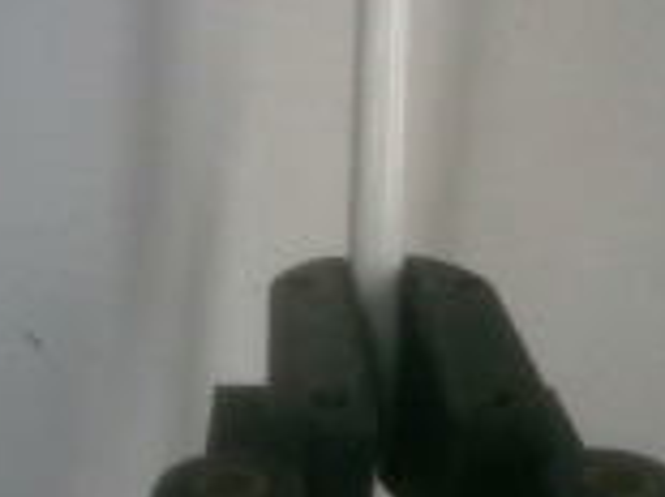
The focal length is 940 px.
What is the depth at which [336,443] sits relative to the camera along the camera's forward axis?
0.245 ft

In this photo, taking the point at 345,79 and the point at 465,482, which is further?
the point at 345,79

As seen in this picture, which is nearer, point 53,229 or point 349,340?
point 349,340

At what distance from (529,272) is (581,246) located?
11 millimetres

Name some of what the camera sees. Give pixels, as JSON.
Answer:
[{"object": "white chopstick", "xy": [383, 36]}]

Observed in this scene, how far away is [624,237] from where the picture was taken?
175 millimetres

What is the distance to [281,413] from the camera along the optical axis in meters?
0.079

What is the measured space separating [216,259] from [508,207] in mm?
53

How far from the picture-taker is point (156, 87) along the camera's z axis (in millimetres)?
152

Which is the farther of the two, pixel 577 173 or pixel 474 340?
pixel 577 173

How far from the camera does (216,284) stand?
158 millimetres

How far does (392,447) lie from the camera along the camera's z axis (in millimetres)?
92

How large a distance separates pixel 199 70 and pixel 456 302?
0.078 metres

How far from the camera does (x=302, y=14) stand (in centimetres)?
15.6

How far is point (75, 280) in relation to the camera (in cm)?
15.3

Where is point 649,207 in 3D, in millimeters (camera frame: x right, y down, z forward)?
(59, -7, 176)

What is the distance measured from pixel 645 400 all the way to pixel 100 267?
0.106m

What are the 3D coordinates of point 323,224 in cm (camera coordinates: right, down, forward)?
(-0.2, -0.4, 16.2)
